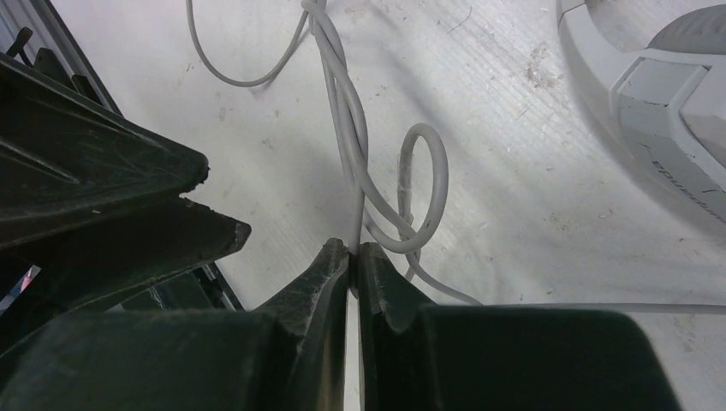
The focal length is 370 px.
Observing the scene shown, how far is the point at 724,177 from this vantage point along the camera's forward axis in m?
0.122

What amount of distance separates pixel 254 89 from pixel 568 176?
9.60 inches

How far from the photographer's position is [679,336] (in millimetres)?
191

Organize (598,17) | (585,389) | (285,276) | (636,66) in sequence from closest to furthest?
(585,389)
(636,66)
(598,17)
(285,276)

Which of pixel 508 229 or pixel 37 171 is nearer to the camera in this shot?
pixel 37 171

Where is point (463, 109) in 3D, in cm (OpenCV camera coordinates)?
(6.4, -6.0, 23.1)

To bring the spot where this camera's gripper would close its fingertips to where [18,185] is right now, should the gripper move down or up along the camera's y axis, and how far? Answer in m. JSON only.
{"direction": "up", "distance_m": 0.024}

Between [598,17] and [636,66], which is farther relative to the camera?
[598,17]

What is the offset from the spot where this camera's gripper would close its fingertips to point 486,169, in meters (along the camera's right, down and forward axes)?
(0.081, -0.040, 0.079)

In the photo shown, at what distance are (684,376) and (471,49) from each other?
0.698ft

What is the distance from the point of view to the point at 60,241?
0.160 m

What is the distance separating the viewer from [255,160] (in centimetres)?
31.8

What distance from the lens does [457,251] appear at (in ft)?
0.795

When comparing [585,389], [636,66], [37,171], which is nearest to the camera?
[585,389]

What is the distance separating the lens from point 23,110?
0.121 metres

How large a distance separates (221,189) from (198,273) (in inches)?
3.72

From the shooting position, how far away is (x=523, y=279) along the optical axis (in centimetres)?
22.4

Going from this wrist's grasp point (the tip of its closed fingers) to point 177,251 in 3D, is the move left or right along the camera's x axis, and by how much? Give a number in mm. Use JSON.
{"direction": "left", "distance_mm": 74}

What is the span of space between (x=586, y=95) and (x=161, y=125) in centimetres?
36.9

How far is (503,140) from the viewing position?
0.222m

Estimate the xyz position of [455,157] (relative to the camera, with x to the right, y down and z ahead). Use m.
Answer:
(0.061, -0.030, 0.237)

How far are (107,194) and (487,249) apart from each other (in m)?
0.201

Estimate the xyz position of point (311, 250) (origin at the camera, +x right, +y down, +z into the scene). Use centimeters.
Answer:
(-3.9, 3.7, 29.9)

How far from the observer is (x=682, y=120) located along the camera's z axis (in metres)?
0.119

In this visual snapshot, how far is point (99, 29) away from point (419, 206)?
1.364 feet

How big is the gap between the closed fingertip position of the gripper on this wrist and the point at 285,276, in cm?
18.1
